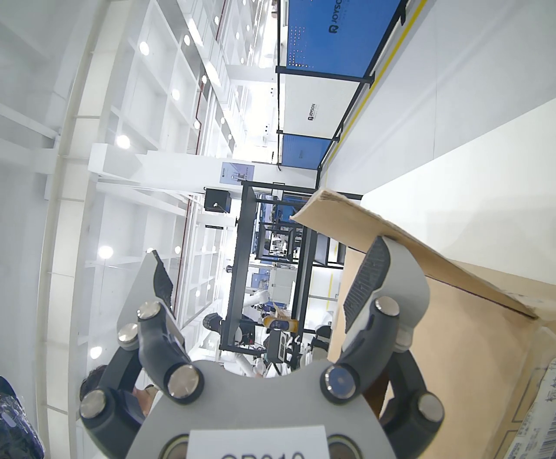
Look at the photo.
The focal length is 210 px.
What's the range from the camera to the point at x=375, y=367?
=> Approximately 6.1 centimetres
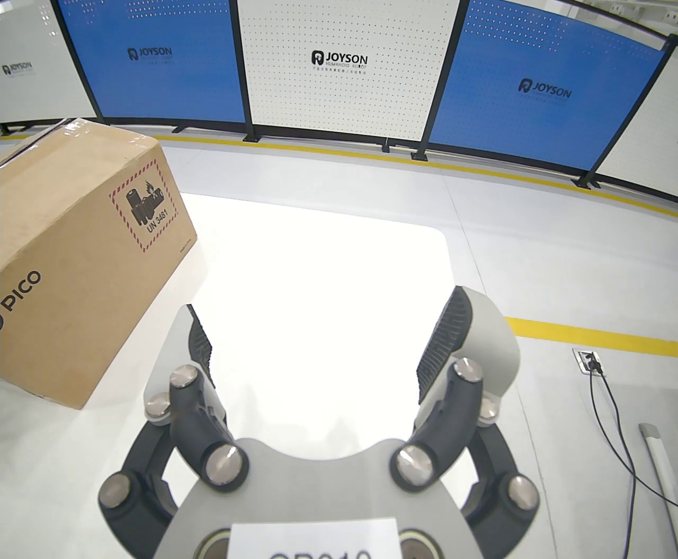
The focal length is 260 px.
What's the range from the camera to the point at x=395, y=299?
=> Approximately 37.9 centimetres
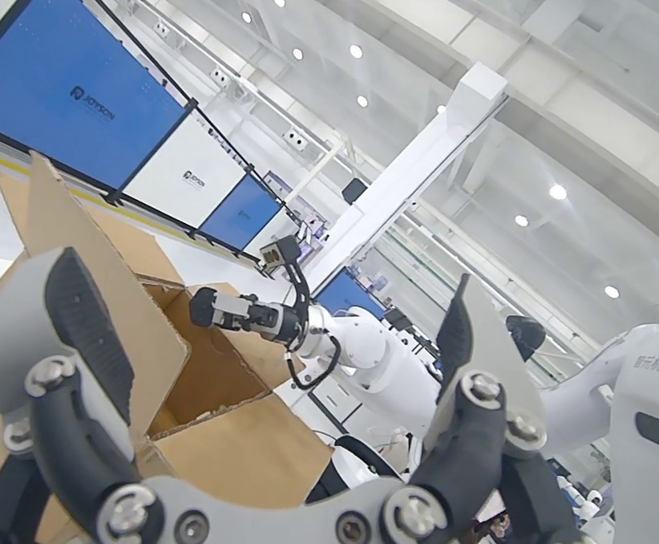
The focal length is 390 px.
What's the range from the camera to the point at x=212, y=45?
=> Approximately 648.7 centimetres
